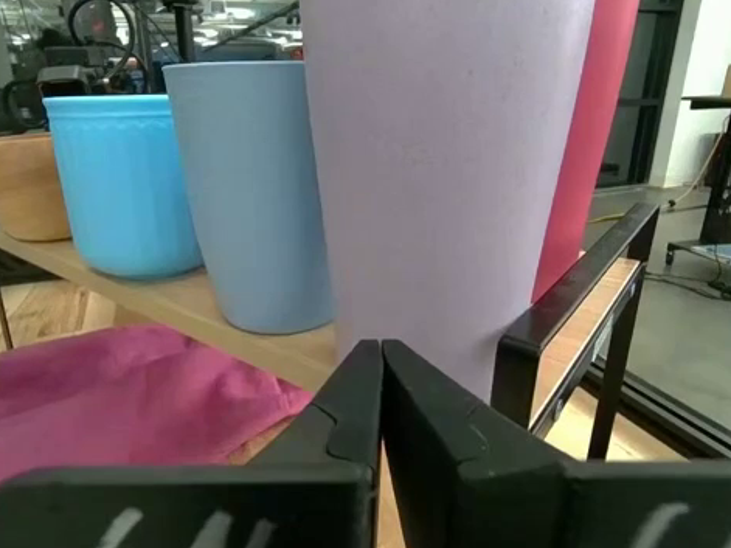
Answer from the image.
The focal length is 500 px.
estimated 3D distance, the spot at column 607, row 86 to the spot at column 722, row 17 - 509 centimeters
the spot at column 696, row 374 camera range - 215 centimeters
measured distance the spot at column 357, row 53 to the spot at column 481, row 109 - 3 centimeters
the spot at column 722, row 17 behind the spot at column 705, row 381 (depth) - 197 centimeters
depth reading for the spot at column 481, row 109 - 12 centimeters
